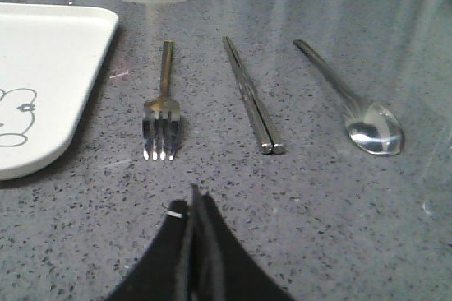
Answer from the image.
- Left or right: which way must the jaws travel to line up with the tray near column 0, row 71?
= left
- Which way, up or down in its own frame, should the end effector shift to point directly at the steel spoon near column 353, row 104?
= down
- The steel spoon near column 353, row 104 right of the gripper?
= Yes.
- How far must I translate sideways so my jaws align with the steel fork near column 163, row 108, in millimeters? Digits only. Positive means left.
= 20
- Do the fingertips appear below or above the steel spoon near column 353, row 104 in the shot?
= Below.
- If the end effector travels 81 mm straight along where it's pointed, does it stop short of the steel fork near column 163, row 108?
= Yes.
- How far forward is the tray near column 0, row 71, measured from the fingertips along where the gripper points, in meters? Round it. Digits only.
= 0.21
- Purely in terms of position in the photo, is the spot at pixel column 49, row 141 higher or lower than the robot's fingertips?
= Higher.
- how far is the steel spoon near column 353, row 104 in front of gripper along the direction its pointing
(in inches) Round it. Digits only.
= 7
